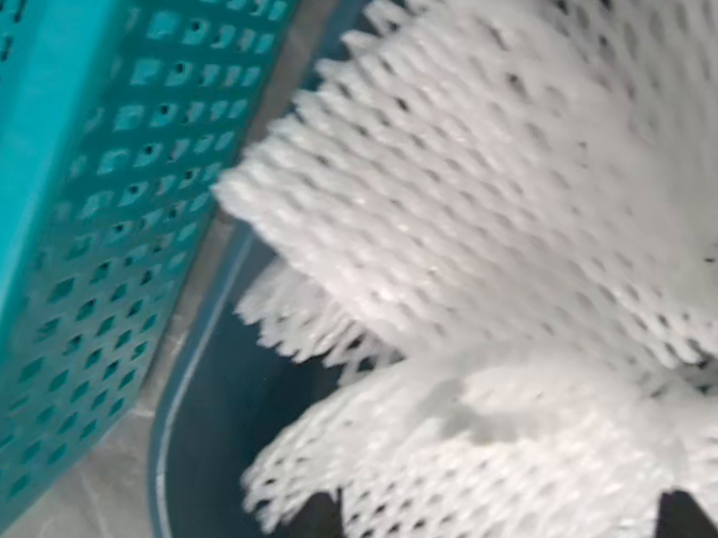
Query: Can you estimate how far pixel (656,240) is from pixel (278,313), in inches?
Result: 3.5 in
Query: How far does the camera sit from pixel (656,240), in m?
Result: 0.111 m
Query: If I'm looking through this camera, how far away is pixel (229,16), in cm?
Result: 16.1 cm
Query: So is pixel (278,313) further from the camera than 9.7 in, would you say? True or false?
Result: false
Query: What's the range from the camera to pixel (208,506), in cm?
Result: 17.7 cm
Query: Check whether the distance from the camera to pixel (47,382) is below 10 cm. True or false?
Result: false
